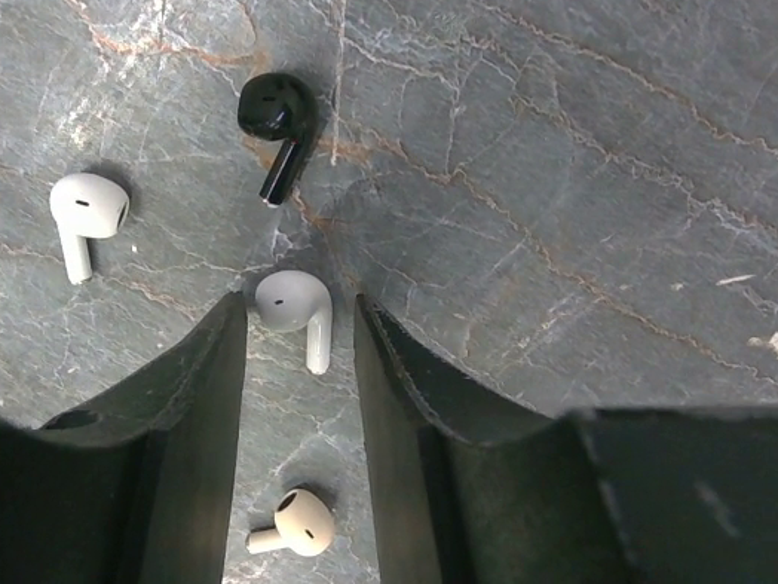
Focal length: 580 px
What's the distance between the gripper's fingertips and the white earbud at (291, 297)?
0.004 m
